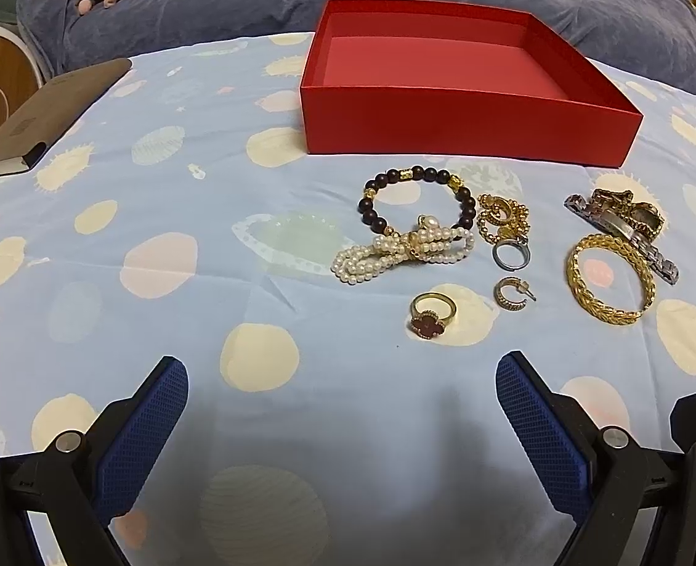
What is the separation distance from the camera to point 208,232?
0.204 m

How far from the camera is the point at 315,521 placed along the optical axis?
0.396ft

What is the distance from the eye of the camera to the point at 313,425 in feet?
0.468

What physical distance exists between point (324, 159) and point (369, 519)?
203mm

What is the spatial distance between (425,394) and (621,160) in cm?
23.4

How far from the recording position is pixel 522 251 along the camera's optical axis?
0.190 metres

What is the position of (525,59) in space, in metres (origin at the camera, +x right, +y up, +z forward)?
(0.201, 0.245, 0.340)

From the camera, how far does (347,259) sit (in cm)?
18.9

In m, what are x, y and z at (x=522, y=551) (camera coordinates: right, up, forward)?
(0.065, -0.103, 0.108)

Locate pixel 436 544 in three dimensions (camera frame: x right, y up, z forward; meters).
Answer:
(0.032, -0.096, 0.114)

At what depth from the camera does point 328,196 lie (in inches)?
8.52

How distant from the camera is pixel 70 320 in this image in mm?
170

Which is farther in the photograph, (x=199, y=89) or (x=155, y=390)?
(x=199, y=89)

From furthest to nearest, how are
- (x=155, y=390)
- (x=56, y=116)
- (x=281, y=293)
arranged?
(x=56, y=116)
(x=281, y=293)
(x=155, y=390)

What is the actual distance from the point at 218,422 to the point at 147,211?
146mm

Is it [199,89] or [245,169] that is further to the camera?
[199,89]

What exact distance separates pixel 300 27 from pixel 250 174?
0.702 metres

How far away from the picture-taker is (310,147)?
0.235 meters

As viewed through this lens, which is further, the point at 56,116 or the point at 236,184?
the point at 56,116

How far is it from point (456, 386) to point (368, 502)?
0.192 feet

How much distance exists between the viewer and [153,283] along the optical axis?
0.184 m

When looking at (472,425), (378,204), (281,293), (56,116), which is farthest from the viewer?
(56,116)

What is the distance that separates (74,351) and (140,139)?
192 millimetres
